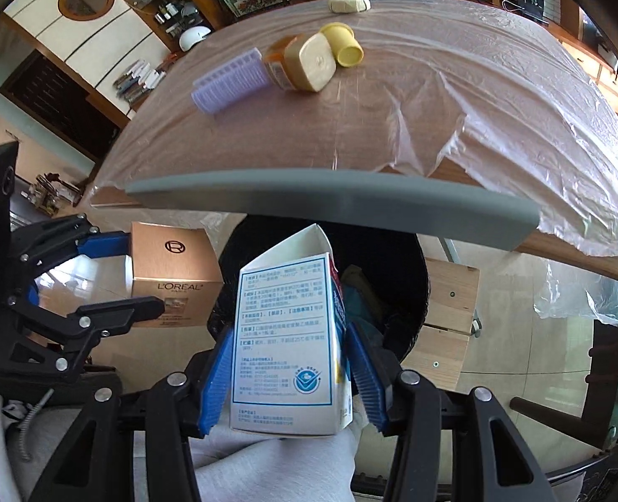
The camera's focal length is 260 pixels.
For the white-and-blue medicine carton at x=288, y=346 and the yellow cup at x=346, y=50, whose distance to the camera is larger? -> The yellow cup.
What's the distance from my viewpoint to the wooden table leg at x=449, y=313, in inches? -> 15.9 inches.
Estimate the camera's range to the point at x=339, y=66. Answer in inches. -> 7.1 inches.
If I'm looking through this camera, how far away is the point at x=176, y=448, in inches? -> 1.7 inches.
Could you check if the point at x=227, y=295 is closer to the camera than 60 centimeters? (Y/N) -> Y.
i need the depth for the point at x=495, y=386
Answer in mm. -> 652 millimeters.
